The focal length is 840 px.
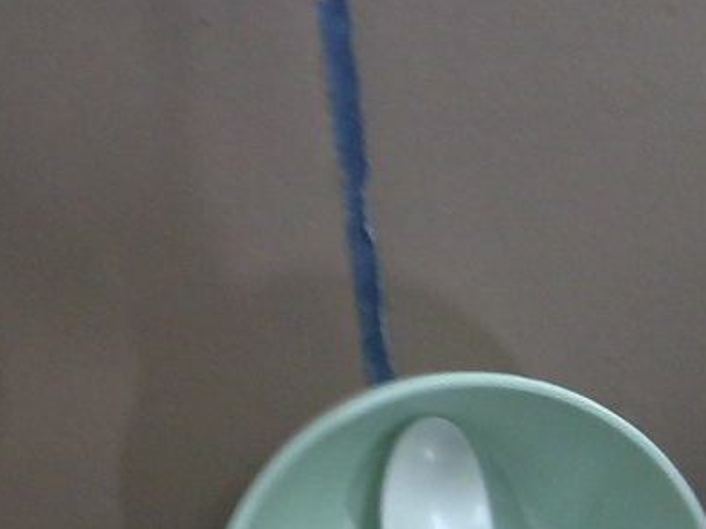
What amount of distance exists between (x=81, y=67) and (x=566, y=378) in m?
0.192

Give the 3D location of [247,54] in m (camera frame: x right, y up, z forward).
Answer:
(-0.034, 0.068, 0.275)

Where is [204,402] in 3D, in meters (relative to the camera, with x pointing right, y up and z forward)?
(-0.050, -0.046, 0.276)

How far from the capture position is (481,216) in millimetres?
286

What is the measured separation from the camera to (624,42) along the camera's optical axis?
29.1cm

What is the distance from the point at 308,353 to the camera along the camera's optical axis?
0.280 metres

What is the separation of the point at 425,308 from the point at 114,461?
11.7 centimetres

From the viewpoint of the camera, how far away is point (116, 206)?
0.271 m

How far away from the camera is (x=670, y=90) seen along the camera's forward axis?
0.293 meters

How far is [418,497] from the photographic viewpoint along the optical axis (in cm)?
25.5

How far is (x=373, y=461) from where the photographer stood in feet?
0.848

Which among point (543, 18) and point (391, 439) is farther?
point (543, 18)

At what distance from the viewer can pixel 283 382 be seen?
27.9 cm

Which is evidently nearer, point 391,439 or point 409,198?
point 391,439

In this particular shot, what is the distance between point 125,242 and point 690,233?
0.190 meters

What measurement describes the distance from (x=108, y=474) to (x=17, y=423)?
0.035 metres

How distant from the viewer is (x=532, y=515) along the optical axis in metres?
0.267

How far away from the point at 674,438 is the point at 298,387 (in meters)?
0.131

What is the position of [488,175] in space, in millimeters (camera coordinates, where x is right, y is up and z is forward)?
(45, 30, 286)

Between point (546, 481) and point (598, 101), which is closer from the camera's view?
point (546, 481)

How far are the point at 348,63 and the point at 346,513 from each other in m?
0.145
